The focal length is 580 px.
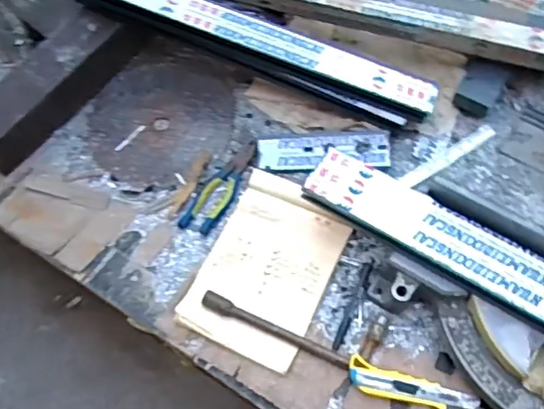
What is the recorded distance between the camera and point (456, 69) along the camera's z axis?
992 millimetres

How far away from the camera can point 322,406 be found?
0.772 meters

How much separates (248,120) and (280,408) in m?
0.471

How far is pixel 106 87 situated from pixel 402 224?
566 millimetres

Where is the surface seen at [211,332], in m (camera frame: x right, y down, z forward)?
(-0.083, 0.176, 0.806)

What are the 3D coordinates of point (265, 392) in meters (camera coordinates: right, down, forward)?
(-0.009, 0.252, 0.781)

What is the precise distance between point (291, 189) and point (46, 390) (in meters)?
0.933

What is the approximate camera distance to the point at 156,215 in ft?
2.990

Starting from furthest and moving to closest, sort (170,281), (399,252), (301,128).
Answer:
(301,128) → (170,281) → (399,252)

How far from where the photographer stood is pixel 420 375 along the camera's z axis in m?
0.779

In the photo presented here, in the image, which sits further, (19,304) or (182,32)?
(19,304)

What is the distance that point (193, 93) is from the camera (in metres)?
1.029

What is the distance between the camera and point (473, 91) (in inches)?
36.37

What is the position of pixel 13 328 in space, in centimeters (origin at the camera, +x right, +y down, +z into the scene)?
(-66.3, 31.7, 149.3)

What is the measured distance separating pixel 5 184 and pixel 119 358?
0.689m

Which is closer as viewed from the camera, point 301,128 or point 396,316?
point 396,316

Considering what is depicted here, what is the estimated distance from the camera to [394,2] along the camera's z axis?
3.012 ft

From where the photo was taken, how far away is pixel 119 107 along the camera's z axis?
1.011 metres

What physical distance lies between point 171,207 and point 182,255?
84 millimetres

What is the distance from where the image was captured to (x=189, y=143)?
96.6 centimetres

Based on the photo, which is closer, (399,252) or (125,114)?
(399,252)

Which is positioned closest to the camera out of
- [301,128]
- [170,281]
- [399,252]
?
[399,252]

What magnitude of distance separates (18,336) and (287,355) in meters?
0.965
